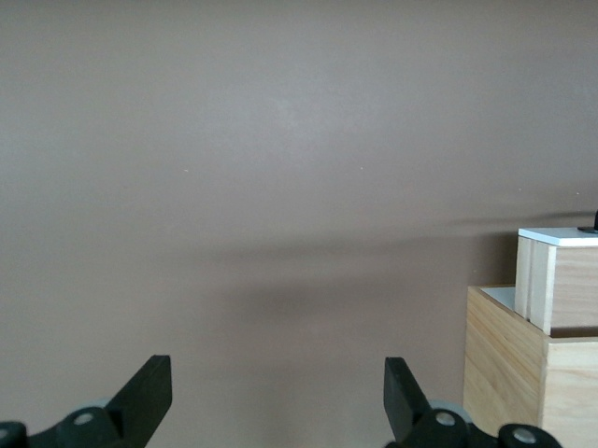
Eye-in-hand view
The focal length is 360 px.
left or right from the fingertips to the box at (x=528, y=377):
Right
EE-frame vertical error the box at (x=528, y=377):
Down by 14.8 centimeters
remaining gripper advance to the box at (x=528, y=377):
27.0 centimeters
